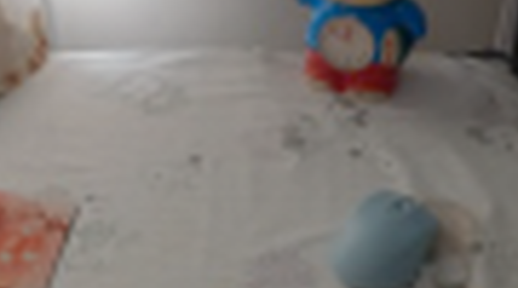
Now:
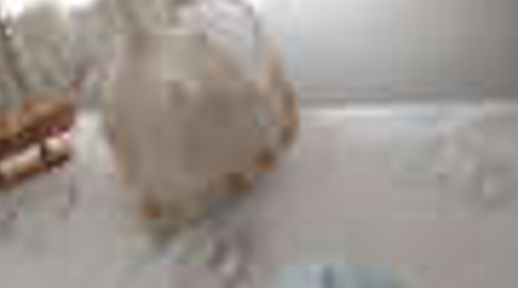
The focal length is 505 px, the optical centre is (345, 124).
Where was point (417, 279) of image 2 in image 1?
[78, 152]
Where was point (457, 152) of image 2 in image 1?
[147, 79]
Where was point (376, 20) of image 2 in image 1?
out of view
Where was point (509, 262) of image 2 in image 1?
[149, 146]
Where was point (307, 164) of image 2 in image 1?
[39, 84]
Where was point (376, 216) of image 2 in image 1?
[70, 115]
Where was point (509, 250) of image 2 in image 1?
[153, 139]
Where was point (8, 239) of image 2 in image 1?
out of view
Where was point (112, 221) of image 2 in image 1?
out of view
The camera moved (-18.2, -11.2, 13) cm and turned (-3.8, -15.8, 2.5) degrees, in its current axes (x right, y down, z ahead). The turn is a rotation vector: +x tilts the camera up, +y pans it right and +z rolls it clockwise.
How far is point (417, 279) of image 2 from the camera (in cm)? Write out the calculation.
Same point in image 1: (78, 152)
Lens distortion: too large to triangulate
Depth ≈ 36.6 cm
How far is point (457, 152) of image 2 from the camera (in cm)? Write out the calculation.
Same point in image 1: (147, 79)
Lens distortion: too large to triangulate
Depth ≈ 47.5 cm
